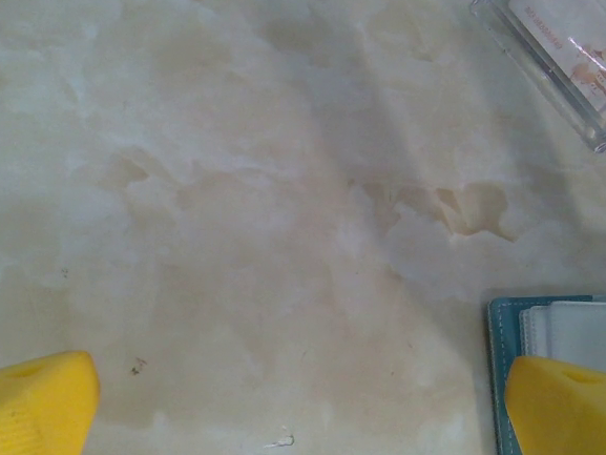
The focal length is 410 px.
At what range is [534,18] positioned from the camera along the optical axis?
211mm

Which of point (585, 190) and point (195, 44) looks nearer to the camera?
point (195, 44)

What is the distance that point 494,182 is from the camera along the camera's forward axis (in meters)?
0.20

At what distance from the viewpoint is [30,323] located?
0.418 feet

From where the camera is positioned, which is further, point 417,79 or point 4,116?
point 417,79

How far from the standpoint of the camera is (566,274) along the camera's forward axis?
20.1cm

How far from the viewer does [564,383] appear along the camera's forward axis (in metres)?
0.08

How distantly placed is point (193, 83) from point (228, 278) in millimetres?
77

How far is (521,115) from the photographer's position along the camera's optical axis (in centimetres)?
21.2

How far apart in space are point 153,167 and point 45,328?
63 millimetres

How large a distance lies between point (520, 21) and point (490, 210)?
10.4 cm

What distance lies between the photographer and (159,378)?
136 mm

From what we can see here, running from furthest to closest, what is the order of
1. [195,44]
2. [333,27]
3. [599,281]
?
1. [599,281]
2. [333,27]
3. [195,44]

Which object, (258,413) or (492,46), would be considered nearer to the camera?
(258,413)

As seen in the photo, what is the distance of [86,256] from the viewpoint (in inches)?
5.35

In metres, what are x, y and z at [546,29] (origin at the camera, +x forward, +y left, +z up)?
(0.211, -0.125, 0.102)

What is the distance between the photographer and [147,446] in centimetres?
13.1

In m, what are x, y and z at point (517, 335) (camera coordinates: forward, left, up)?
(0.177, -0.092, -0.046)

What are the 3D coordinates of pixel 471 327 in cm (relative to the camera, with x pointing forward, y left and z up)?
(17.8, -7.2, -4.3)

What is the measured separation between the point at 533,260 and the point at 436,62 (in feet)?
0.35

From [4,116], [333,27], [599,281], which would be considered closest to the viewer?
[4,116]

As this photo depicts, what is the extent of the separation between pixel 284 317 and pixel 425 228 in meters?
0.07

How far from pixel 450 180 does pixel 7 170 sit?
174 millimetres
